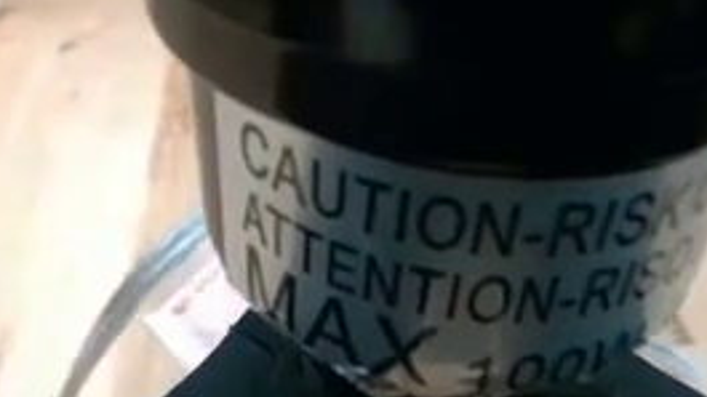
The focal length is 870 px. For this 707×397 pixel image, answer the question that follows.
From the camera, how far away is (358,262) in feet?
0.201

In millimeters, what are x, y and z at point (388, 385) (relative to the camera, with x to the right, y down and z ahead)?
(2, 14, 67)

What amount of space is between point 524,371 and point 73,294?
0.227 meters

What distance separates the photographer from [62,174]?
1.014 feet

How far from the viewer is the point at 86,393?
0.243 m

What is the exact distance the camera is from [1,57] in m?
0.360

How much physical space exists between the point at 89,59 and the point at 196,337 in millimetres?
160

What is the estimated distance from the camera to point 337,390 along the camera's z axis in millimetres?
68

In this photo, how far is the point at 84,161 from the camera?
31.4 cm

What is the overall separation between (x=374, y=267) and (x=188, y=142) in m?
0.273

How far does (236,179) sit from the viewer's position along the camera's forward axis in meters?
0.064

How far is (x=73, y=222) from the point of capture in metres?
0.292

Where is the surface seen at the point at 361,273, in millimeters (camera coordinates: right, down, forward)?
(0, 5, 62)

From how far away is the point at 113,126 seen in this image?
0.331 metres

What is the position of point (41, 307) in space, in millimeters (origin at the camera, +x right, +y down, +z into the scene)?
(-96, 33, 265)

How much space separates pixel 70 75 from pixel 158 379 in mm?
160
